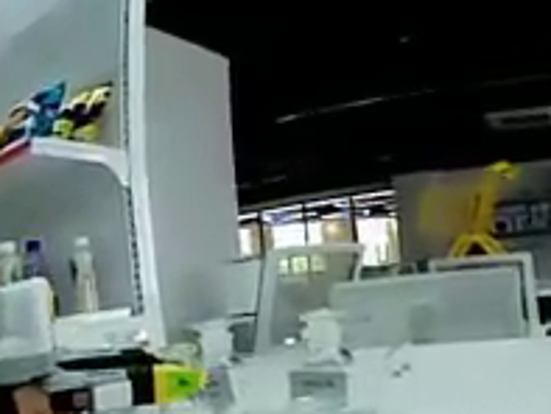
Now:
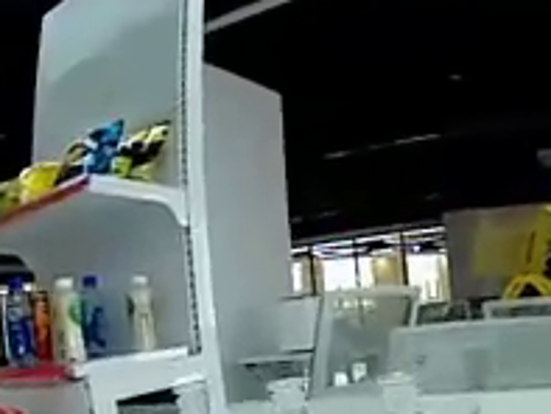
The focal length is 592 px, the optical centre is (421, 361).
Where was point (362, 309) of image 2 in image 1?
[308, 270]
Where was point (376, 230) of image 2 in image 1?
[325, 195]
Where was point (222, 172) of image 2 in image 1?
[166, 136]
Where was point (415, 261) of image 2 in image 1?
[365, 225]
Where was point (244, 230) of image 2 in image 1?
[189, 195]
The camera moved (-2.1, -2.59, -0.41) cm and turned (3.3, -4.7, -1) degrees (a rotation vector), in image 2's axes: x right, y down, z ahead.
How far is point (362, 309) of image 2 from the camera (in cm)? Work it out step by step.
Same point in image 1: (308, 270)
Lens distortion: small
Without the rotation = (308, 270) rotated by (-3.3, 4.7, 1) degrees = (360, 304)
Parallax in y = 304 − 309 = -5 px, too small to triangulate
Estimated depth ≈ 178.7 cm
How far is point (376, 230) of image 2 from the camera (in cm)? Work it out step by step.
Same point in image 1: (325, 195)
Lens distortion: too large to triangulate
Estimated depth ≈ 570.4 cm
